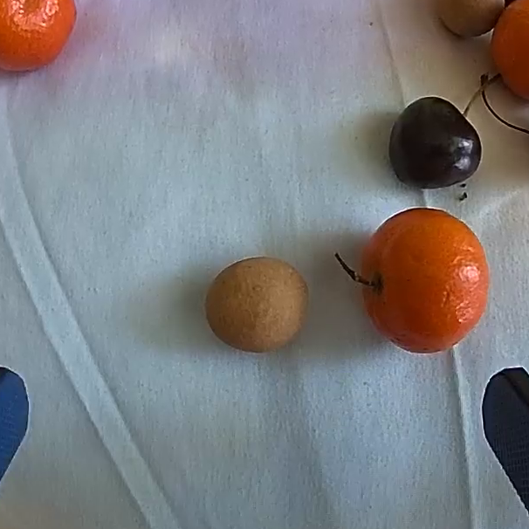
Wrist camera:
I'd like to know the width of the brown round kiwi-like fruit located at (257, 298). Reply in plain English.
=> Close to 1.0 inches.
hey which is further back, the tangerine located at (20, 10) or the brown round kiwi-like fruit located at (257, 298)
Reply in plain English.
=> Probably the tangerine.
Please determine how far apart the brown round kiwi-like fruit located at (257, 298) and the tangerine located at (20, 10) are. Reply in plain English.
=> Best guess: 4.8 inches.
